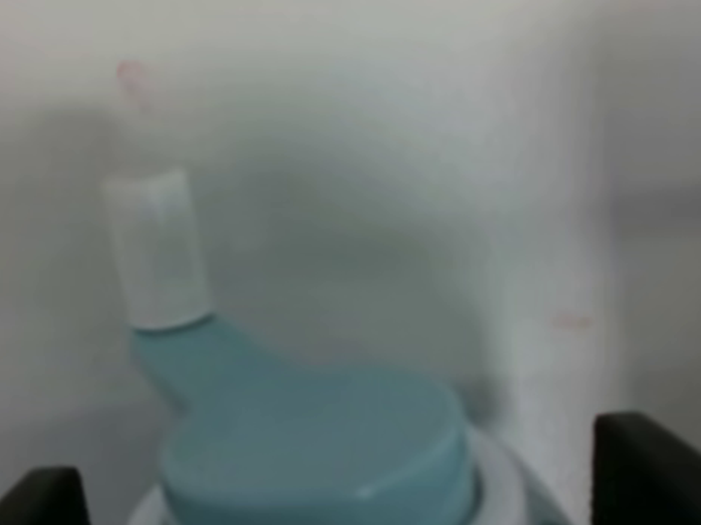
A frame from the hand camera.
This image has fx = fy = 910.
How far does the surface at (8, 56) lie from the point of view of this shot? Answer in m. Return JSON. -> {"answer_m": 0.120}
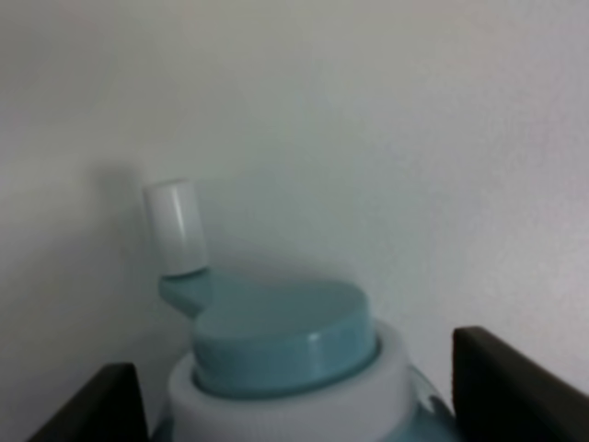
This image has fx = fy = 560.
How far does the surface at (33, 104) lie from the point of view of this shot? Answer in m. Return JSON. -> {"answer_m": 0.137}
